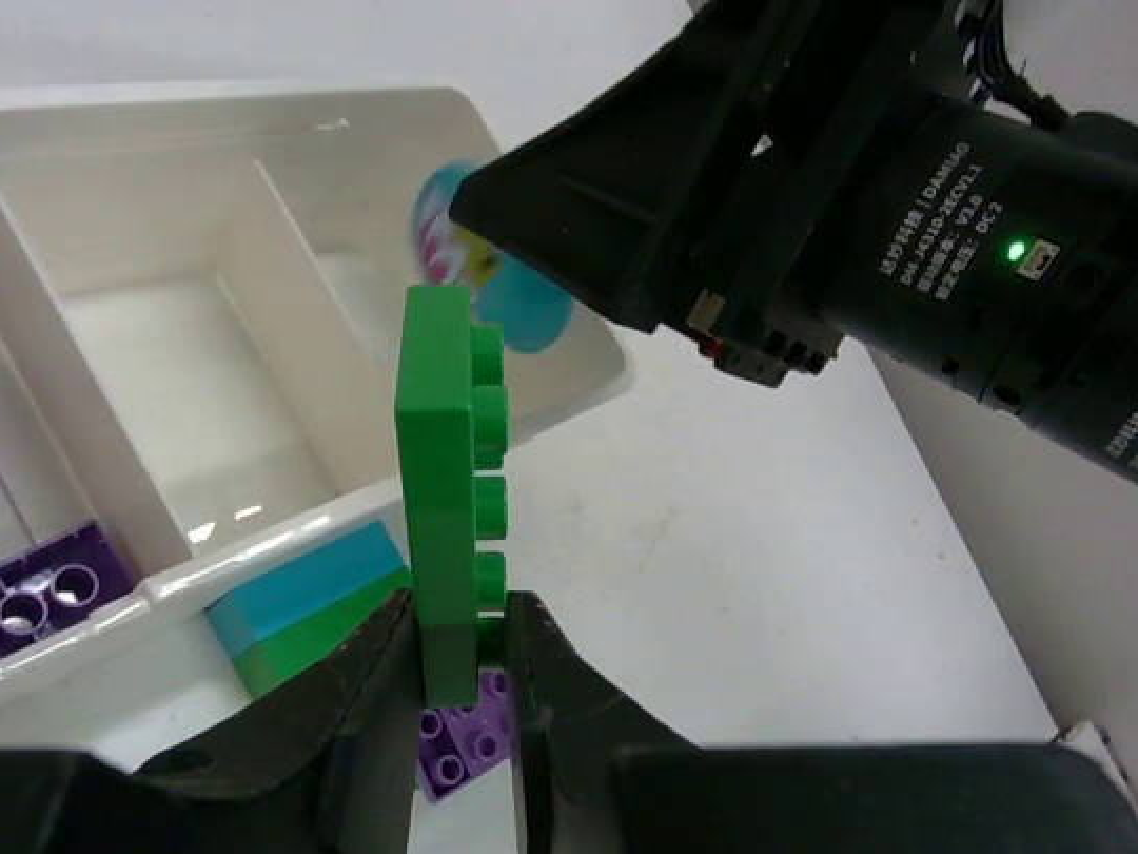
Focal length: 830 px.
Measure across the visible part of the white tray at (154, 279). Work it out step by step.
Physical span ≈ 18.1 cm
Edges: (163, 87), (163, 663)
Span in pixels = 663 − 87 = 576 px
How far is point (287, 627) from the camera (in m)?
0.27
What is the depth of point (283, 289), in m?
0.30
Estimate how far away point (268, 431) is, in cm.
32.2
